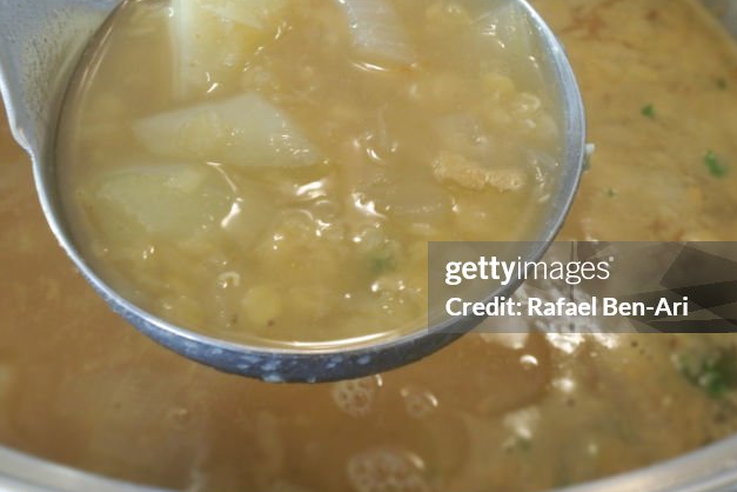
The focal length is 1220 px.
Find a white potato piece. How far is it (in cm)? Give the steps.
Position in the image: (228, 135)
Edge pixels: (132, 125), (317, 150)
Size in the image = √((317 - 132)² + (150 - 125)²) = 187 px
True size ≈ 3.5 cm
Depth = focal length × true size / size in the image = 1220 × 3.5 / 187 = 22.8 cm
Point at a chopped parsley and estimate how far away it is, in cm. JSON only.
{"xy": [715, 371], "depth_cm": 25.6}
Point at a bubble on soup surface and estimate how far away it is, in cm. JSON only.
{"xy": [389, 477], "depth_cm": 23.4}
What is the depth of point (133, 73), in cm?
24.4
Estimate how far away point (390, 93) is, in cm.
23.9
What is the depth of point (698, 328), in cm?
26.0
